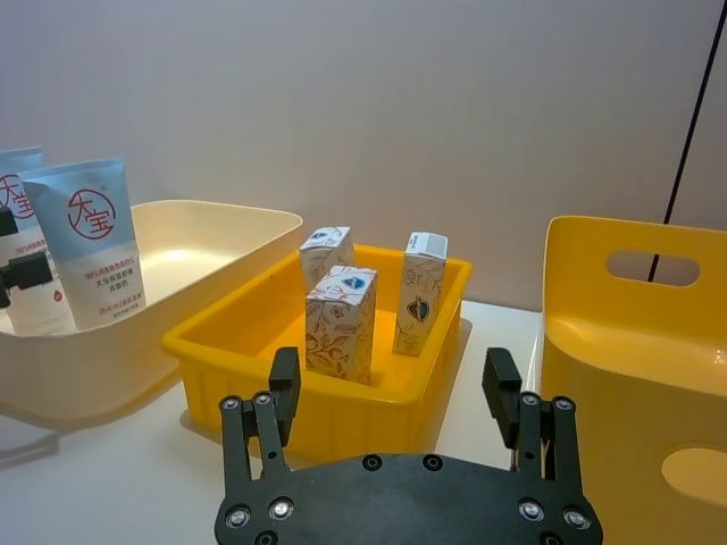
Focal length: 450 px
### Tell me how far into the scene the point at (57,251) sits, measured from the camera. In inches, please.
12.8

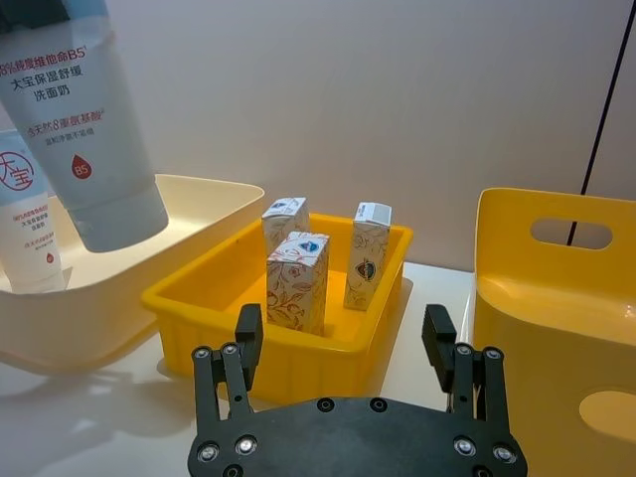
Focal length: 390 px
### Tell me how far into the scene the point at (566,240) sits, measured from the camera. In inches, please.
17.9

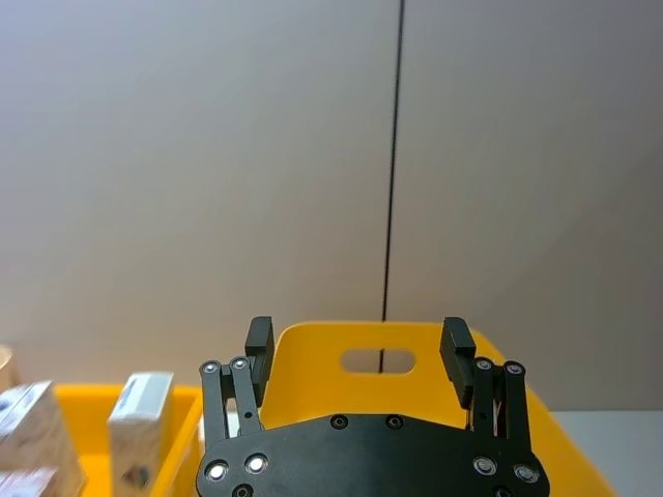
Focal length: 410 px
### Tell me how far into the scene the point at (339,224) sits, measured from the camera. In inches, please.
16.4

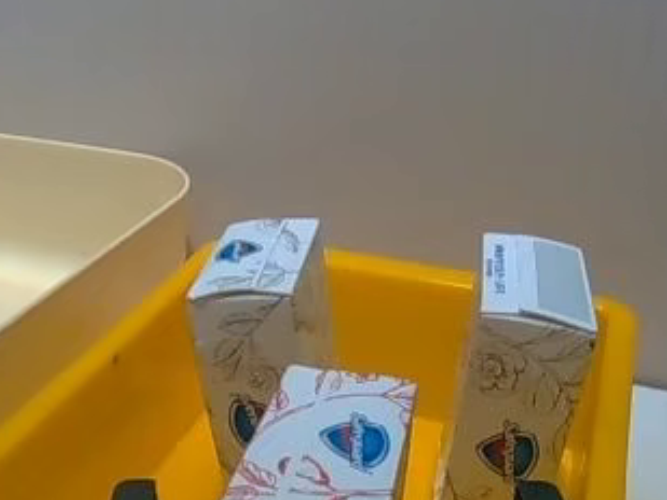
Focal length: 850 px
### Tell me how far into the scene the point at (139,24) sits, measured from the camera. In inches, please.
17.0

